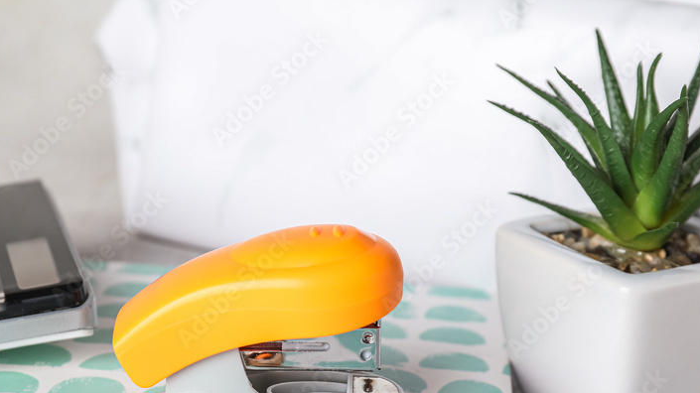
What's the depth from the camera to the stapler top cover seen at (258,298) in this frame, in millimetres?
249 mm
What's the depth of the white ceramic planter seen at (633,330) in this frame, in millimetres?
263 mm
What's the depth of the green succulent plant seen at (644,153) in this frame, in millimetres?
267 mm
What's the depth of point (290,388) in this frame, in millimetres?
271 mm
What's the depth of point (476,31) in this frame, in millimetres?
335 mm
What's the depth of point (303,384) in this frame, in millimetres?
271 mm
